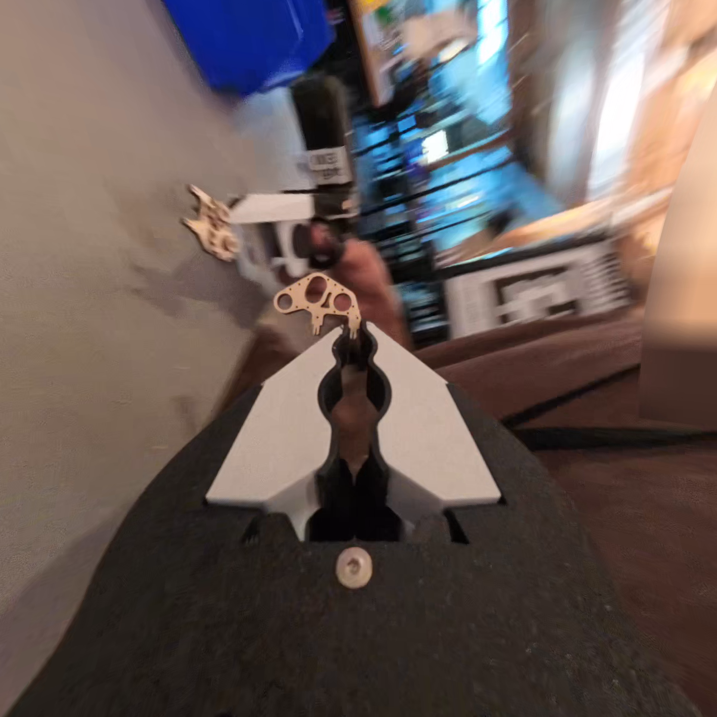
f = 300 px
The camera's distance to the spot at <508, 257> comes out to 58.1 centimeters.
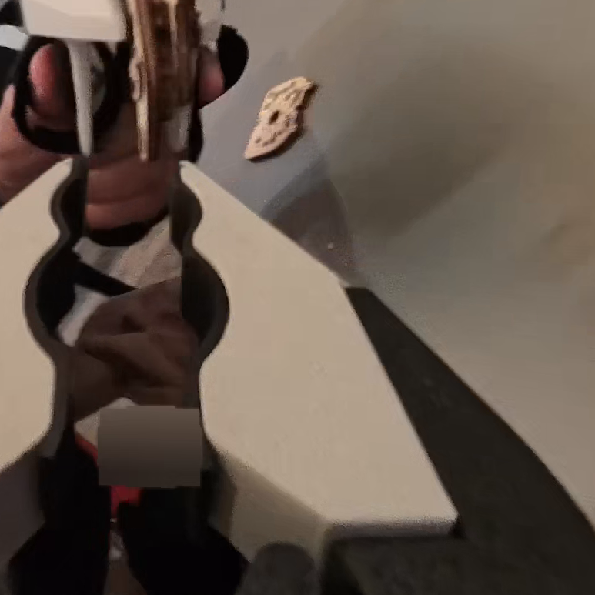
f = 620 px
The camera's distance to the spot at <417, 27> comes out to 27.1 centimeters.
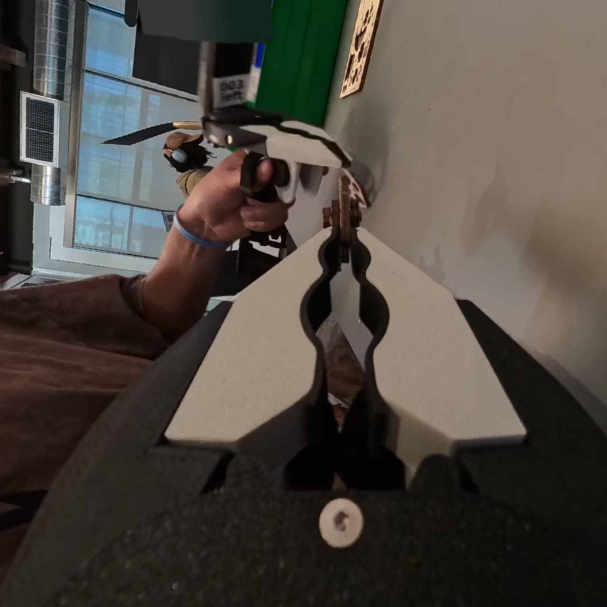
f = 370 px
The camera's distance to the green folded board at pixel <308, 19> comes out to 48.2 centimeters.
